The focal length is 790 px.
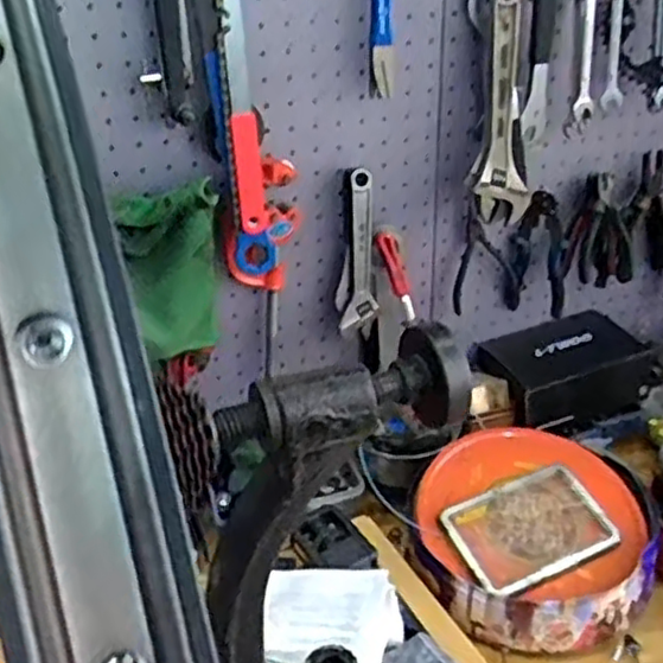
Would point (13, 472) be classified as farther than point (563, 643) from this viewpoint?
No

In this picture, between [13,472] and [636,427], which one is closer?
[13,472]

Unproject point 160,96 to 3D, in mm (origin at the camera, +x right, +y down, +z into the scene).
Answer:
(-186, -256, 859)

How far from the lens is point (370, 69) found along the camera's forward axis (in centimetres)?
91.8

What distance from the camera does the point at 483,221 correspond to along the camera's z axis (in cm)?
104.2

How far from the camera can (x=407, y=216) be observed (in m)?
1.05

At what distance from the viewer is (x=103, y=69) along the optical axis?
84.6 cm

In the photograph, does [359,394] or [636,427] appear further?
[636,427]

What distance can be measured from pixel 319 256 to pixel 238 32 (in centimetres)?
30.9

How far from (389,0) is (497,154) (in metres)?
0.23

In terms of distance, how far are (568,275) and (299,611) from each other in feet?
2.15

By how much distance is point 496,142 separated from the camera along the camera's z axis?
0.96 metres

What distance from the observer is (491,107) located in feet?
3.15

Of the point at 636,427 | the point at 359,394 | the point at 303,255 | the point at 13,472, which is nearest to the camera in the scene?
the point at 13,472

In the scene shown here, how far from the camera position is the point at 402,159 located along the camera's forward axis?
1010mm

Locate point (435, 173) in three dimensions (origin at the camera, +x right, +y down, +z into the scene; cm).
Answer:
(13.8, -20.8, 103.2)

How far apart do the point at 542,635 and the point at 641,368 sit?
491 mm

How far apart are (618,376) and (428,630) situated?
528 mm

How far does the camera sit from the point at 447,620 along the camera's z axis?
33.48 inches

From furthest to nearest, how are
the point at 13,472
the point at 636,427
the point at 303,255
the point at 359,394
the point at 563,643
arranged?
the point at 636,427 > the point at 303,255 > the point at 563,643 > the point at 359,394 > the point at 13,472

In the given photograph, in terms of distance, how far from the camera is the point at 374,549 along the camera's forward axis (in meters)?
0.93

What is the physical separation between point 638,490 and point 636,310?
0.36 m

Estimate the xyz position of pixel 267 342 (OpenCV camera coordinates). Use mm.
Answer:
(-87, 14, 1083)
